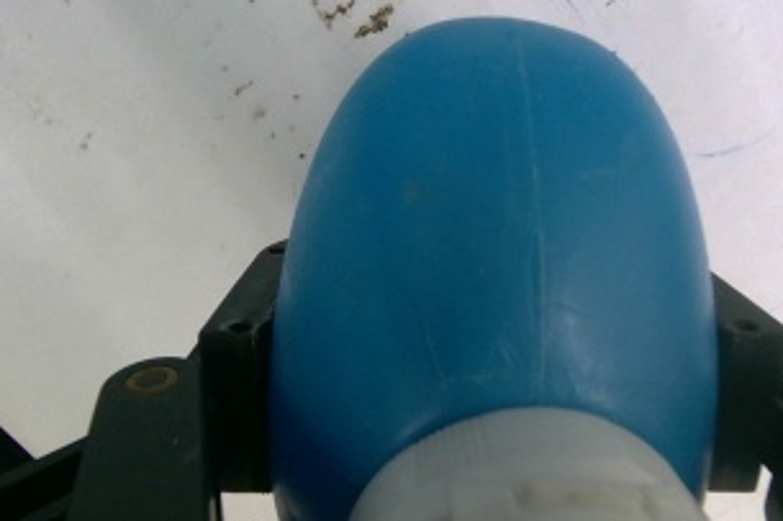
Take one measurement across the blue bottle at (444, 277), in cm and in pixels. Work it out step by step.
True size ≈ 6.3 cm
Opposite edges: (278, 302), (702, 240)
Apparent size = sqrt((702 - 278)^2 + (302 - 240)^2) = 429 px
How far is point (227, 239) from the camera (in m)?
0.22
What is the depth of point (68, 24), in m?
0.20
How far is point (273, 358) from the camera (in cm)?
8.1
